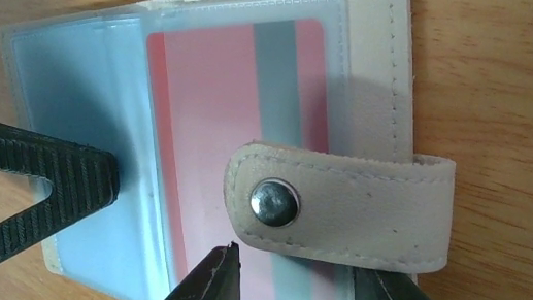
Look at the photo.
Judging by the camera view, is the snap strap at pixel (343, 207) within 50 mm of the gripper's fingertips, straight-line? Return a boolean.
True
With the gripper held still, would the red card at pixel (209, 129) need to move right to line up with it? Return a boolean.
True
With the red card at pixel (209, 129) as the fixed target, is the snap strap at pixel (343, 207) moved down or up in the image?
Up
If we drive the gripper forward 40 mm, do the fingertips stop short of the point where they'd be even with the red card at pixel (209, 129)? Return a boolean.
False
